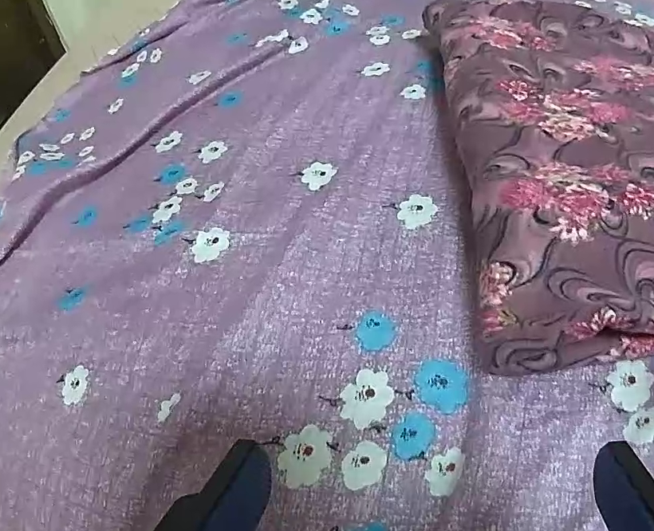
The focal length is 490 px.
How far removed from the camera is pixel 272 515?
0.606ft

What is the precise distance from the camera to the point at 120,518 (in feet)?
0.65

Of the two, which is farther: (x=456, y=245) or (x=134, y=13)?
(x=134, y=13)

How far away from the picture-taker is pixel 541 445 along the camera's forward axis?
7.00 inches

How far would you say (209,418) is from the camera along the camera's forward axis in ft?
0.72

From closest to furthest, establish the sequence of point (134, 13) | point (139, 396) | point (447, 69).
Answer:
point (139, 396) → point (447, 69) → point (134, 13)

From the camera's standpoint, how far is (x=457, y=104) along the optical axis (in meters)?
0.28

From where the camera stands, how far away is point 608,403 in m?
0.18

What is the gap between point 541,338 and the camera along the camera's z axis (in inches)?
7.36

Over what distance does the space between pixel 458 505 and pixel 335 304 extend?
0.374ft

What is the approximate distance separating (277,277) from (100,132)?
11.69 inches

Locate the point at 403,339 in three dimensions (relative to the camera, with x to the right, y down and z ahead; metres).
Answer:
(0.035, 0.034, 0.226)

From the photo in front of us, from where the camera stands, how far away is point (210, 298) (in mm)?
265

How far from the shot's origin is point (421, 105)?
1.123 feet

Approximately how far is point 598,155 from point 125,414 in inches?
10.89

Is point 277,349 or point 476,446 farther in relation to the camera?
point 277,349

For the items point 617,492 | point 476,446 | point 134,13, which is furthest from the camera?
point 134,13

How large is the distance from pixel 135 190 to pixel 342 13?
28.1 centimetres

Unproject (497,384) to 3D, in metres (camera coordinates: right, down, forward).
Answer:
(0.073, 0.051, 0.200)

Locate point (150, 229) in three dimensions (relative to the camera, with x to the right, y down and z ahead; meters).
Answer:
(-0.119, -0.026, 0.317)

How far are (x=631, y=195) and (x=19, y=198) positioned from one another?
44.2 cm

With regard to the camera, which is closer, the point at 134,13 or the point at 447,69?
the point at 447,69

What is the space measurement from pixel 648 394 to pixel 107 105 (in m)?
0.53
